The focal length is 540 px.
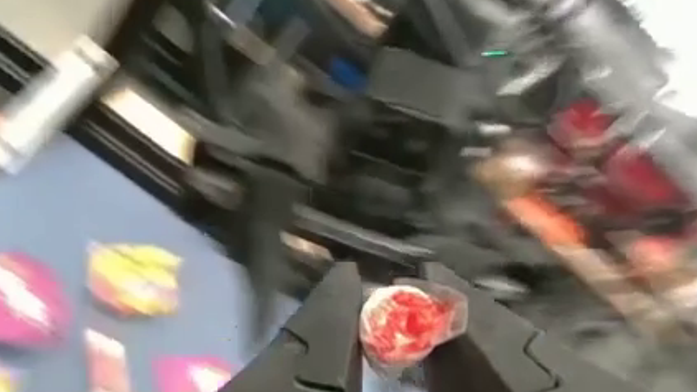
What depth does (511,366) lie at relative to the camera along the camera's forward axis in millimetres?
66

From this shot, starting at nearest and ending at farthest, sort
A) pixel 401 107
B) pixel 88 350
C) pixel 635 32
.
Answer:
pixel 401 107
pixel 88 350
pixel 635 32

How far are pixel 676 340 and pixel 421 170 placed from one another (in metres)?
3.94

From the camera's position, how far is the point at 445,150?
0.824 feet

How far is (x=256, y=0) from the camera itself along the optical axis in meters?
2.42

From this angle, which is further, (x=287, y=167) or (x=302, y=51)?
(x=302, y=51)

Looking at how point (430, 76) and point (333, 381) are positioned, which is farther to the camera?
point (430, 76)

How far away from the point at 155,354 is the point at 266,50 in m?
2.29

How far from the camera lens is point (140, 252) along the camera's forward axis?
1.649 ft

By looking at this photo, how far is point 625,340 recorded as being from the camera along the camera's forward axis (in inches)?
143.66

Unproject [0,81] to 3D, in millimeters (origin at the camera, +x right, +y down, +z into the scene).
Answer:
(-366, -121, 552)

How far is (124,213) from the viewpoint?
1.769 feet

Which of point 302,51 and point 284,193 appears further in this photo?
point 302,51

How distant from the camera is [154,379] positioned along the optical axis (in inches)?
16.65

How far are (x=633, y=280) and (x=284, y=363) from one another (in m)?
4.01

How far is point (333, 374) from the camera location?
6.3cm

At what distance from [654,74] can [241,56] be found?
2880 millimetres

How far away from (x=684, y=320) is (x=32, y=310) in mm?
3901

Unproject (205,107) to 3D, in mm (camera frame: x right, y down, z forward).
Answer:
(-154, -95, 570)

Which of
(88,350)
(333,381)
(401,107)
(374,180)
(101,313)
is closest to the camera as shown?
(333,381)

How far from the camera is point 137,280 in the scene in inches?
18.36

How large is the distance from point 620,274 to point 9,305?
12.750 feet

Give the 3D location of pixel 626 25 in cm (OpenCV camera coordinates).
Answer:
(190.5, -116.9, 364.1)
